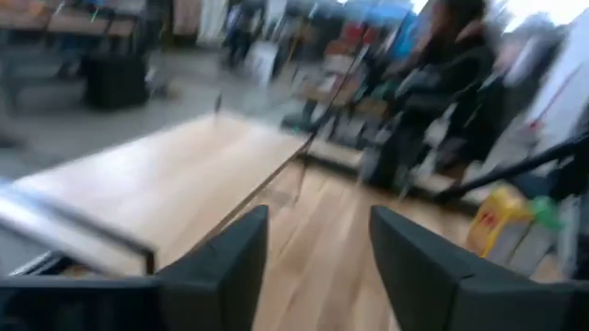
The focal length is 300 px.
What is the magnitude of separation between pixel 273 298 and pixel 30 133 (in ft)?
9.125

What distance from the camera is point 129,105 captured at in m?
3.200

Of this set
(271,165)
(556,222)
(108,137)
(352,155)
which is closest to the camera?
(271,165)

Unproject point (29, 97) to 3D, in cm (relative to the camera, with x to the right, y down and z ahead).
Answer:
(-246.3, -65.9, 272.6)

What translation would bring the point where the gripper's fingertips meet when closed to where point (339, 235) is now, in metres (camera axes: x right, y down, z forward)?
(0.069, 0.107, 0.445)

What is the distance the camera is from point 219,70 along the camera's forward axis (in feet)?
16.849

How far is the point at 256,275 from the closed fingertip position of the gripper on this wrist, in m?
0.035

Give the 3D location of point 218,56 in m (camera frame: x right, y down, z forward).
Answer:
(-1.344, -1.933, 5.141)

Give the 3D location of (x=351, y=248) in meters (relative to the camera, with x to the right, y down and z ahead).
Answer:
(0.097, 0.142, 0.527)

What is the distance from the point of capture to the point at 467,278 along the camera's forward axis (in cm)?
5.9

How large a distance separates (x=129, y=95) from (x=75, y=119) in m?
0.652

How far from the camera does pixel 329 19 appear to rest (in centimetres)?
445.6

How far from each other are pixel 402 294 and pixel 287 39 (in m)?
5.105

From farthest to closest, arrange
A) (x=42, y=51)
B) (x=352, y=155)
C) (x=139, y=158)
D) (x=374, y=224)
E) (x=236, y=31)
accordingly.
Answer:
1. (x=236, y=31)
2. (x=42, y=51)
3. (x=352, y=155)
4. (x=139, y=158)
5. (x=374, y=224)

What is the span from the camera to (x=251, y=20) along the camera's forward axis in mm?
4787

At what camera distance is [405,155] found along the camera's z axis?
1.758 feet

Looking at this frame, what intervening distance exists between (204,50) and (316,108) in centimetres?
393.9

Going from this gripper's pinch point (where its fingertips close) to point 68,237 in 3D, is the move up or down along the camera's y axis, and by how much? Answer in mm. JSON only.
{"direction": "down", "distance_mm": 37}

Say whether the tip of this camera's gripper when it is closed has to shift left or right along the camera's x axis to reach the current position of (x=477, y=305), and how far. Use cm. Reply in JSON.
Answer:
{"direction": "right", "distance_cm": 2.3}

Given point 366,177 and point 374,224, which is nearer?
point 374,224

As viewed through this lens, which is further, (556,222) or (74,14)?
(74,14)

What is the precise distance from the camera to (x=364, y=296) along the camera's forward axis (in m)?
0.433

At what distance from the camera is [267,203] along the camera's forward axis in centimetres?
60.9

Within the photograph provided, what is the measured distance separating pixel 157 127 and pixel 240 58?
2.710m

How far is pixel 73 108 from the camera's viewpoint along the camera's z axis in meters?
2.864

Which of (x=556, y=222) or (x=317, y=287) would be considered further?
(x=556, y=222)

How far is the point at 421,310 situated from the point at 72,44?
389.4cm
